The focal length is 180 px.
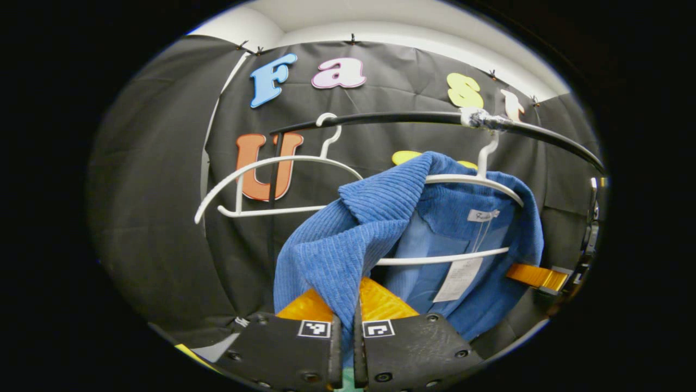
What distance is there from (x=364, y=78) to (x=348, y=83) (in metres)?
0.07

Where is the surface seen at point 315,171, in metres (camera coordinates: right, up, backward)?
(-0.102, 0.105, -0.550)

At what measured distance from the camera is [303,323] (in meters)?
0.06

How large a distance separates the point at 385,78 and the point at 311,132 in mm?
365

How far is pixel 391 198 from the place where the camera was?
0.11m

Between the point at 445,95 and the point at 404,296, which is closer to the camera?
the point at 404,296

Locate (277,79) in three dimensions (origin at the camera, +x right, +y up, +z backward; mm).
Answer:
(-284, 559, -501)

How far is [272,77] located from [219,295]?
1225mm

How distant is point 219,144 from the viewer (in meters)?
0.56

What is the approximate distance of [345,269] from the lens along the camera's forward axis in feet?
0.30

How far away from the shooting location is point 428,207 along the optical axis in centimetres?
12.8

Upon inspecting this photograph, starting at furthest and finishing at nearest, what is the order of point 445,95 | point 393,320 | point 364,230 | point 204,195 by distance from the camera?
point 204,195 → point 445,95 → point 364,230 → point 393,320

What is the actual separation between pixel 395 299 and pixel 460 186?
0.383 ft

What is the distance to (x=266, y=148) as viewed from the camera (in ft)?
1.83

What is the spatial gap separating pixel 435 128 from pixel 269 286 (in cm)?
103.1

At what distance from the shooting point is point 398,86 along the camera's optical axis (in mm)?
479

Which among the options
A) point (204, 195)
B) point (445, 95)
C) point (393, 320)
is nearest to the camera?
point (393, 320)

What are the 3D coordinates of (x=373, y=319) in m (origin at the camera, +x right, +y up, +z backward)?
(0.014, -0.071, -0.070)

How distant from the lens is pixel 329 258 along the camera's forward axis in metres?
0.09

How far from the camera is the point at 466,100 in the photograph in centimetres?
44.6

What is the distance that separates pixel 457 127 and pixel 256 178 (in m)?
0.76

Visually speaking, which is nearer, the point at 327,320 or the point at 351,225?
the point at 327,320
